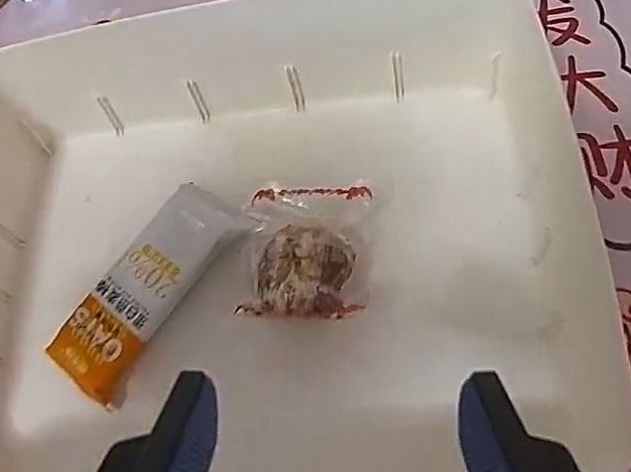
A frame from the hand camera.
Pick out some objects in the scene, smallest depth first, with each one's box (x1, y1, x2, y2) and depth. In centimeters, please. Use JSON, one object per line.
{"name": "round snack in clear wrapper", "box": [239, 183, 373, 319], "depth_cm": 28.7}
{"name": "orange and white snack bar", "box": [46, 183, 255, 408], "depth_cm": 28.9}

